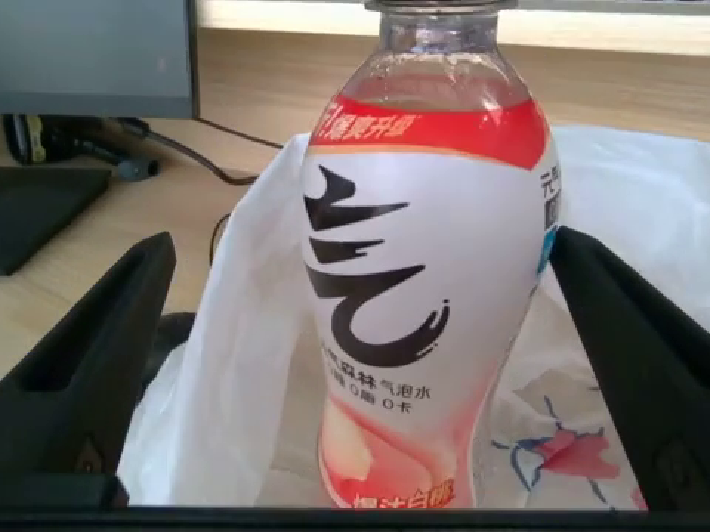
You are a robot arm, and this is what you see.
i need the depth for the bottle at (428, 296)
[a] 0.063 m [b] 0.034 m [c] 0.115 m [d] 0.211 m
c
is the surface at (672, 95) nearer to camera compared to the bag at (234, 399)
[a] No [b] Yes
a
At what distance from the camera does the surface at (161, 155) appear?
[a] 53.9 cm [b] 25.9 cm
a
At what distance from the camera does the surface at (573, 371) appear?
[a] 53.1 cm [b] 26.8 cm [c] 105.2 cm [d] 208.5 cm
b
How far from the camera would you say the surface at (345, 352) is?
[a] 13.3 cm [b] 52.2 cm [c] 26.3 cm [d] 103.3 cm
a
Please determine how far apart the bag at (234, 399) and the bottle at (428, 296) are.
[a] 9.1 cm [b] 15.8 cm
a
